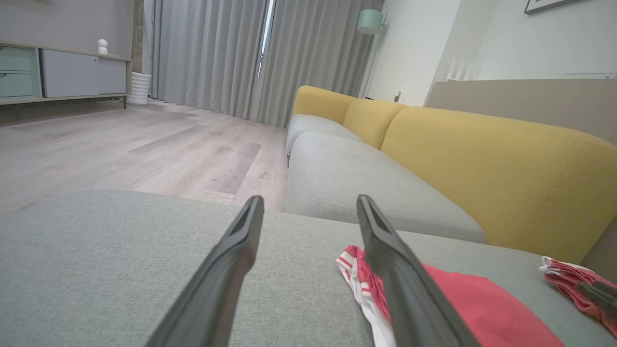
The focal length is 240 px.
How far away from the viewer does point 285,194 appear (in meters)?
1.396

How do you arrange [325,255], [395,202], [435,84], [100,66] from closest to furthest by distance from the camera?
[325,255] < [395,202] < [435,84] < [100,66]

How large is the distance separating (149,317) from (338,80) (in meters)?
3.760

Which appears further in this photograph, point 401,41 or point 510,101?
point 401,41

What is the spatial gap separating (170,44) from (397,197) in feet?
12.479

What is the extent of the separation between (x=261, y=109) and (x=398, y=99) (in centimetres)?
208.5

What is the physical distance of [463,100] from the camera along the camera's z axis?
1401mm

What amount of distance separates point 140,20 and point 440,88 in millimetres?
3105

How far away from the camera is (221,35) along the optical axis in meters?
3.182

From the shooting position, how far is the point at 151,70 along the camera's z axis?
323.1 centimetres

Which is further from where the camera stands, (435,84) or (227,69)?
(227,69)

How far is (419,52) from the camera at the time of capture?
202.4cm

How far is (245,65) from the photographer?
10.946ft

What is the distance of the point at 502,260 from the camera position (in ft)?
1.425

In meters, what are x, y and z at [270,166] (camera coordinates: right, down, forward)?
(-0.290, -0.136, 1.808)

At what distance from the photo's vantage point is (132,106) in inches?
102.66

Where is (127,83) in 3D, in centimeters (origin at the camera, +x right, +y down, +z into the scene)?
(-183.6, -102.2, 232.6)

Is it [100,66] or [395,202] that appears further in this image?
[100,66]

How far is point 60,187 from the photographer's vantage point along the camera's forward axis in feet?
3.072

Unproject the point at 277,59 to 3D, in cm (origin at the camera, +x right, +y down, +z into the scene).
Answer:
(-43.0, -178.2, 334.5)

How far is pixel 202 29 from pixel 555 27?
362.4 centimetres

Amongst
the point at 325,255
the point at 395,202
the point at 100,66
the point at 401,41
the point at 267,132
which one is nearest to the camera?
the point at 325,255

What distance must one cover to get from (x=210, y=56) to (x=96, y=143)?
2.405 metres
